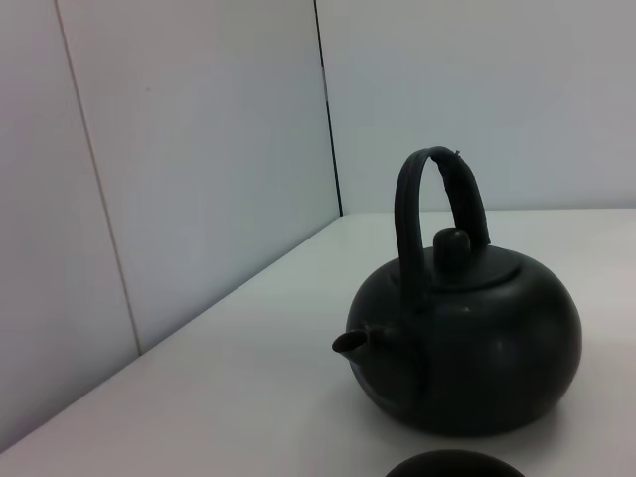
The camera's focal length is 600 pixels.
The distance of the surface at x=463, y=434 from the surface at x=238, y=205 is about fifteen inches.
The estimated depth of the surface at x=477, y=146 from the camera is thirty inches.
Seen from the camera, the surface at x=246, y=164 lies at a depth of twenty-six inches.
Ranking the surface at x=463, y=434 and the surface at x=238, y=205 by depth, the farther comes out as the surface at x=238, y=205.
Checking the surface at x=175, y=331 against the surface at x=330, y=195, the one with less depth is the surface at x=175, y=331.
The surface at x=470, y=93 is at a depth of twenty-nine inches.
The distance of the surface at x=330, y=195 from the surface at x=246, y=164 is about eight inches.
